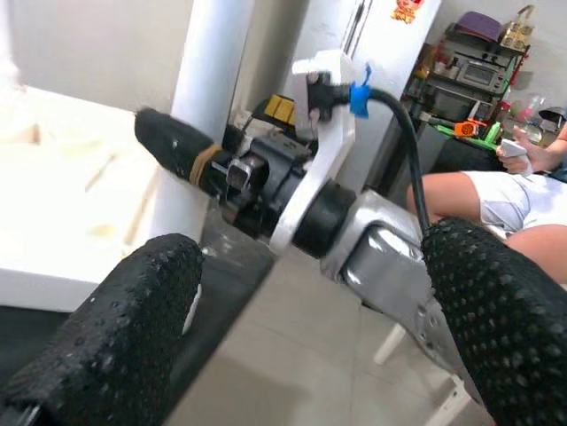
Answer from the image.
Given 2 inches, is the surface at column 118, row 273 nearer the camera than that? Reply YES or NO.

NO.

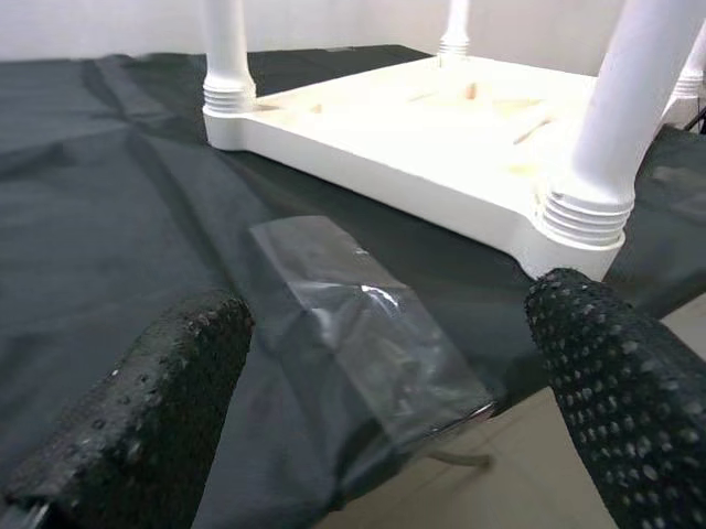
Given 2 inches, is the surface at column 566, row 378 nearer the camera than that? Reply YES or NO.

NO.

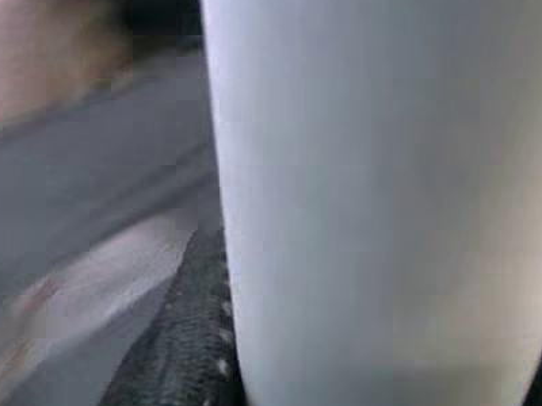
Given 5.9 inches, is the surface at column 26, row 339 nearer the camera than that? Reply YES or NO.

NO.

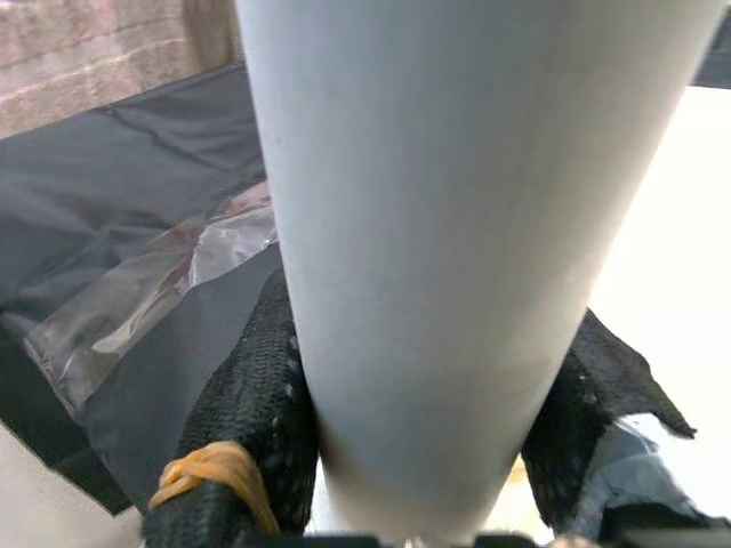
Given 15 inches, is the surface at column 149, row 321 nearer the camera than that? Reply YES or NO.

YES.

